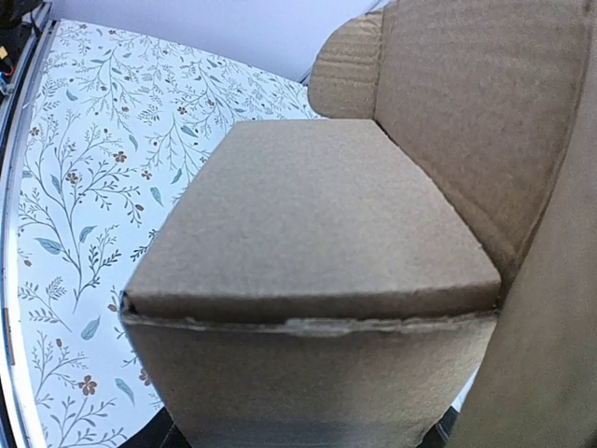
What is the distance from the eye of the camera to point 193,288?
4.1cm

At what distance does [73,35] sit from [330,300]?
0.656m

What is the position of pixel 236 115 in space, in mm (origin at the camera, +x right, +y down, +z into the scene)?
(-122, -207, 585)

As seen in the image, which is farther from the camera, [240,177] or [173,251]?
[240,177]

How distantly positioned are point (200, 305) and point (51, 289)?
1.044ft

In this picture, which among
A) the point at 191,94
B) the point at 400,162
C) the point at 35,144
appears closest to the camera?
the point at 400,162

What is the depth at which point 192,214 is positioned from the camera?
57 mm

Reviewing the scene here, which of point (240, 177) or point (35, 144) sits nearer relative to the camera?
point (240, 177)

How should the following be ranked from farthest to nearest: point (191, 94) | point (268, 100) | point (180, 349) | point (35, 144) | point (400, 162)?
point (268, 100) > point (191, 94) > point (35, 144) > point (400, 162) > point (180, 349)

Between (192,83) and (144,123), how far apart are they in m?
0.173

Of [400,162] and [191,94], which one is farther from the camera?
[191,94]

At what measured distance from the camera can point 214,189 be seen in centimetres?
6.6

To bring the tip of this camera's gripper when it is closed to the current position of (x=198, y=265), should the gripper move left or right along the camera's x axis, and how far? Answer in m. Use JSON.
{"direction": "left", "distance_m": 0.016}

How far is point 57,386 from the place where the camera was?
206mm

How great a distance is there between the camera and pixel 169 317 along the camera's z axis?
4.0 centimetres

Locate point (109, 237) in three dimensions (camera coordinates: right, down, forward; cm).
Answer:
(-21.6, 1.7, 31.8)

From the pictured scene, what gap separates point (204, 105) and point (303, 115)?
28.9 cm

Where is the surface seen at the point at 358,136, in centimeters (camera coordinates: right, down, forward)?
(2.0, -2.9, 10.5)

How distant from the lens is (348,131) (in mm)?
111

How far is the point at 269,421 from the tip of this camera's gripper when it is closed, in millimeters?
45

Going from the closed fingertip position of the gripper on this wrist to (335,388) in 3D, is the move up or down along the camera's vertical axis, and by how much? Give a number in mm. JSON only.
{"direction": "up", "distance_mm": 26}

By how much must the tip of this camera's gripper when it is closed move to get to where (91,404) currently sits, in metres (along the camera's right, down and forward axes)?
(-0.195, 0.118, 0.126)

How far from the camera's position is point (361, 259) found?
0.151ft

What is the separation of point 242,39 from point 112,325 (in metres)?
0.709

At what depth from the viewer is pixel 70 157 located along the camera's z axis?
0.325 meters

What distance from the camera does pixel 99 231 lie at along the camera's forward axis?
1.027ft

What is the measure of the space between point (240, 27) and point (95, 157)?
0.515 m
